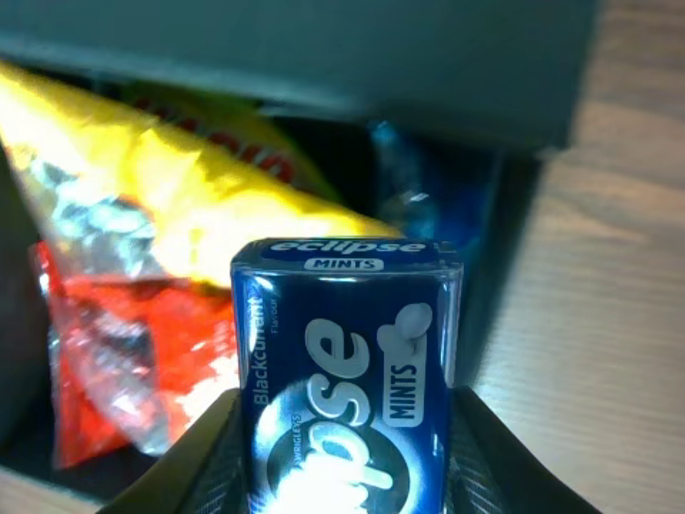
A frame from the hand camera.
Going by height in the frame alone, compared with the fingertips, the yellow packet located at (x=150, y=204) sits higher.
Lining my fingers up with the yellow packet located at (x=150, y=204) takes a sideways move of 6 centimetres left.
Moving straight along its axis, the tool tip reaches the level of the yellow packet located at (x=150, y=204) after 7 centimetres.
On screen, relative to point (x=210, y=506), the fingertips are higher.
